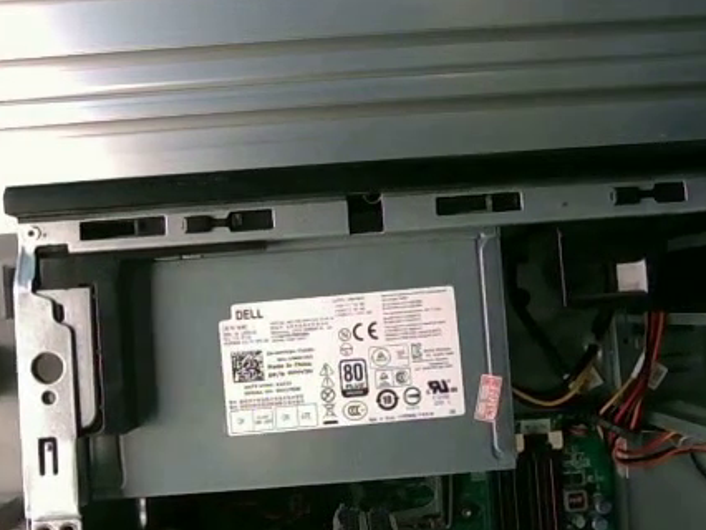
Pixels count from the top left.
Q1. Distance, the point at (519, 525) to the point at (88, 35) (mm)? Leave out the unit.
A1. 366

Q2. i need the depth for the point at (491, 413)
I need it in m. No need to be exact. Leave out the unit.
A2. 0.21

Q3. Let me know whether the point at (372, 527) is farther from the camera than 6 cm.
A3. Yes.

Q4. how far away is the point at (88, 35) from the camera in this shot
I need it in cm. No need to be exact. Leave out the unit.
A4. 38

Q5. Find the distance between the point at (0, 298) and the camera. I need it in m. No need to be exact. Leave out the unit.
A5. 0.35

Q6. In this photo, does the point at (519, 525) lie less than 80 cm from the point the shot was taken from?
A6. Yes.

